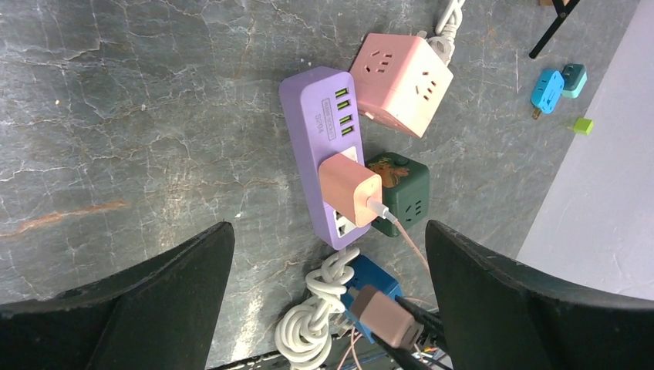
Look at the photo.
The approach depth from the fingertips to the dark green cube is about 0.123 metres.
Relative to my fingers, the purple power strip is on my left.
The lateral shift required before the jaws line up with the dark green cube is 0.068 metres to the right.
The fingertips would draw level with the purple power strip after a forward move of 0.117 metres.
